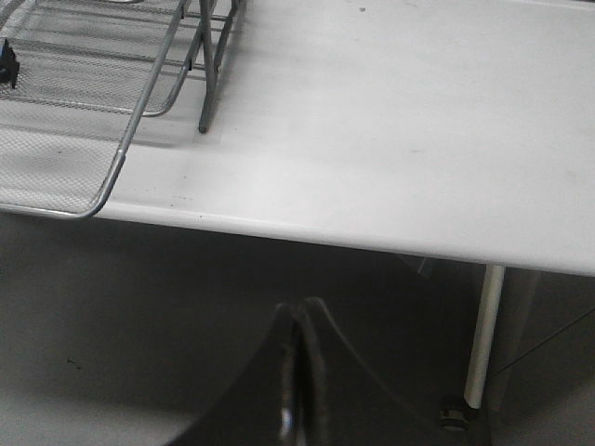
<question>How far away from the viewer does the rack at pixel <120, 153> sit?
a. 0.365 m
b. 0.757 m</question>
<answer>a</answer>
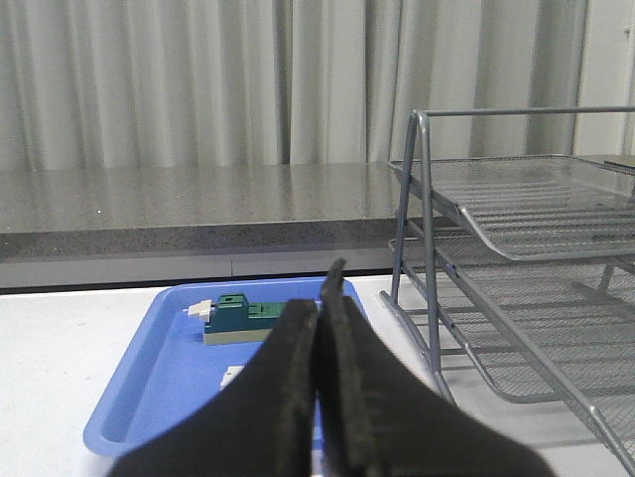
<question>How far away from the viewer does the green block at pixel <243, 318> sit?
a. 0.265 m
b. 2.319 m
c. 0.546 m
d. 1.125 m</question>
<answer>c</answer>
